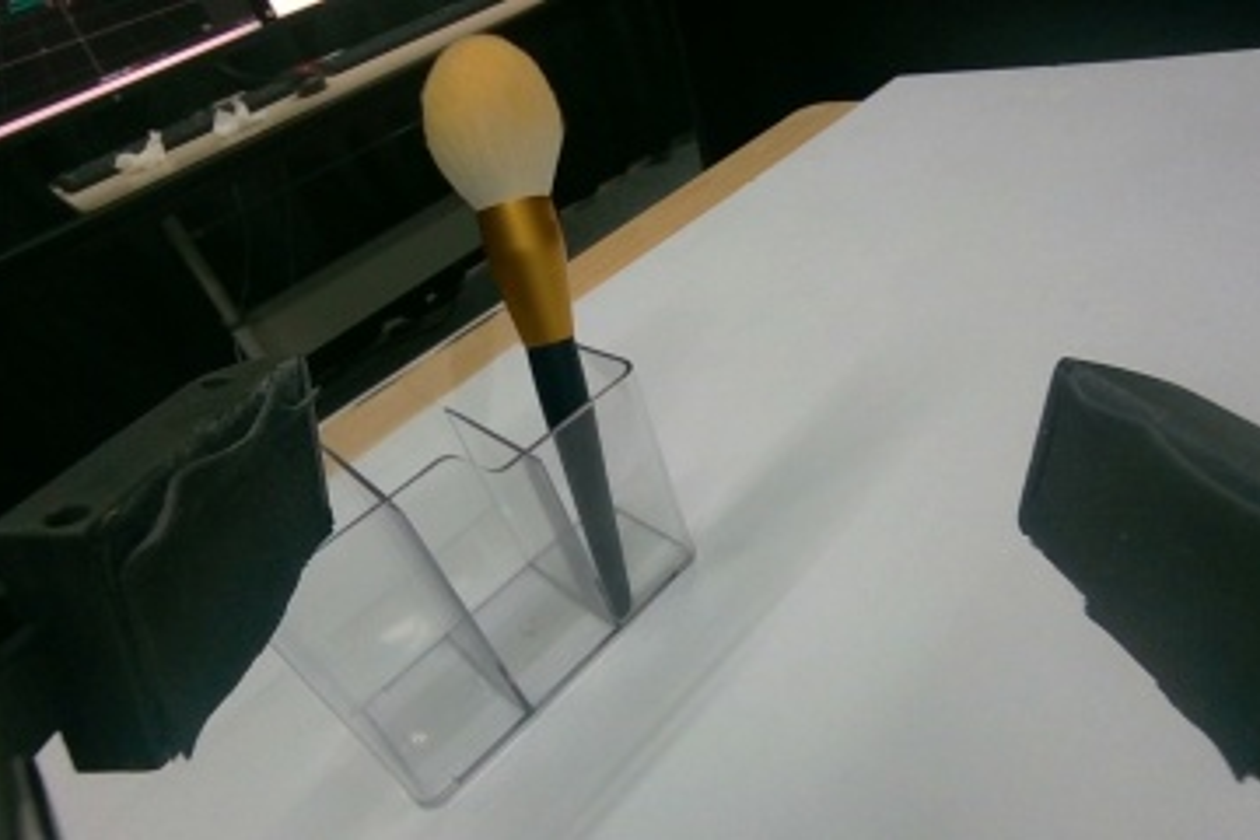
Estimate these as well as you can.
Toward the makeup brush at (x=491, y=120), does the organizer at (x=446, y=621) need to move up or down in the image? up
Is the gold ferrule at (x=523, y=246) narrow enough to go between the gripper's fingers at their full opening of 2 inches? yes
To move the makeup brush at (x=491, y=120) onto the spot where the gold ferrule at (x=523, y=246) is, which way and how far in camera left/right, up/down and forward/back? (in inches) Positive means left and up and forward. -0.3, -1.3, 0.5
